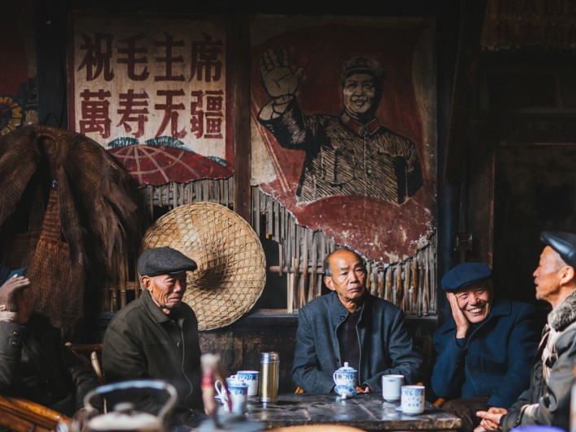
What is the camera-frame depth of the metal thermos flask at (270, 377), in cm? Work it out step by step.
Edge pixels: (270, 351), (269, 403)
Real span parallel to the image plane ≈ 28.1 cm
Apparent span = √((270 - 269)² + (403 - 351)²) = 52 px
Focal length ≈ 560 px
Depth = focal length × real span / apparent span = 560 × 28.1 / 52 = 302.6 cm
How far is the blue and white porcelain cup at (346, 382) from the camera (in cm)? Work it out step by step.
Edge pixels: (345, 362), (345, 398)
Real span parallel to the image plane ≈ 20.9 cm
Apparent span = 398 - 362 = 36 px
Depth = focal length × real span / apparent span = 560 × 20.9 / 36 = 325.1 cm
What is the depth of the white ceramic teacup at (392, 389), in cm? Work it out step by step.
Edge pixels: (392, 374), (392, 401)
Real span parallel to the image plane ≈ 15.2 cm
Apparent span = 401 - 374 = 27 px
Depth = focal length × real span / apparent span = 560 × 15.2 / 27 = 315.3 cm
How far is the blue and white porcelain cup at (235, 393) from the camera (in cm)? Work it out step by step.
Edge pixels: (233, 378), (240, 414)
Real span parallel to the image plane ≈ 18.3 cm
Apparent span = √((240 - 233)² + (414 - 378)²) = 37 px
Depth = focal length × real span / apparent span = 560 × 18.3 / 37 = 277.0 cm
